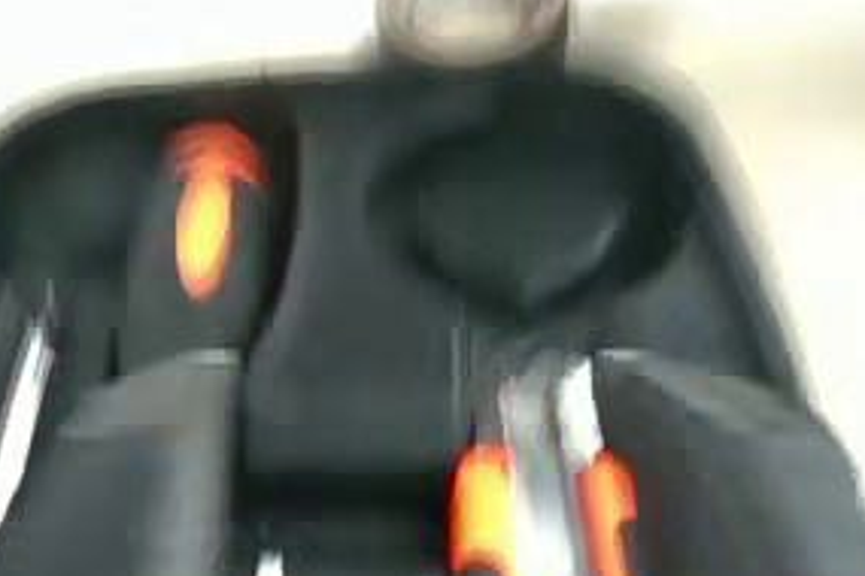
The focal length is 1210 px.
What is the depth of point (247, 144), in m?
0.24
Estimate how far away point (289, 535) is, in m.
0.17
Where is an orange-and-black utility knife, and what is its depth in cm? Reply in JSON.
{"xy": [195, 280], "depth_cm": 20.5}
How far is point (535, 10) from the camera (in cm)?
27.5
